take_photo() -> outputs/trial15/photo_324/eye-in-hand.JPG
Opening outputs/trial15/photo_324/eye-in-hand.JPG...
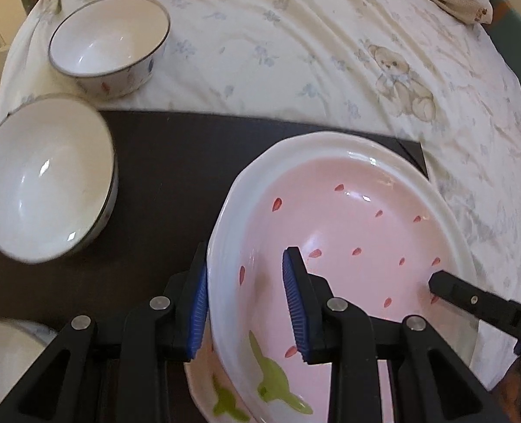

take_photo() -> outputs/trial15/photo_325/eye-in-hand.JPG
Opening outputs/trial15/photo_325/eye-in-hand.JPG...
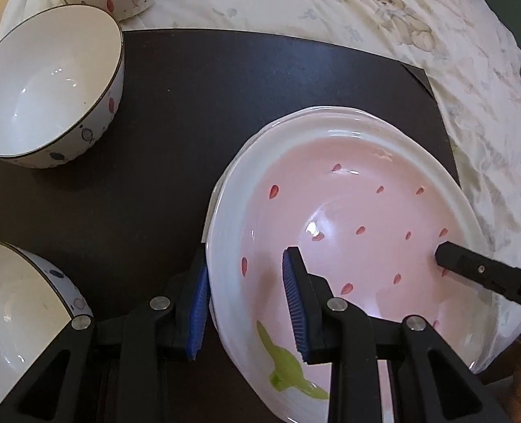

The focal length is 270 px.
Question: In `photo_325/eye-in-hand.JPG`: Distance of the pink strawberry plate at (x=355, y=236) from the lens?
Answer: 16.1 centimetres

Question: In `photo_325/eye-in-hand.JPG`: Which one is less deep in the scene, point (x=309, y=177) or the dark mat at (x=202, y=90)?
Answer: point (x=309, y=177)

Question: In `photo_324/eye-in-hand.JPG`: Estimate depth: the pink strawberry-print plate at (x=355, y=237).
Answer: 15.9 centimetres

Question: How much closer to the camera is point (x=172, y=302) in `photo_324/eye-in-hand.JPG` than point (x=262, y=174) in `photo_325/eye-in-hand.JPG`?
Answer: 5.0 centimetres

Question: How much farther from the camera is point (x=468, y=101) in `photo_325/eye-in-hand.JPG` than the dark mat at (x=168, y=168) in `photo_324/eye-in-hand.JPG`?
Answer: 6.3 centimetres

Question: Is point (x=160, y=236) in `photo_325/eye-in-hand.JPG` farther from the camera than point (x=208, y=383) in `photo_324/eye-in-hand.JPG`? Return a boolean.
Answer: true

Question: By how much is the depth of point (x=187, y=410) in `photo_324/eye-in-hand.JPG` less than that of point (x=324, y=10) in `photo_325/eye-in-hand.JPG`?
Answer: 7.0 centimetres

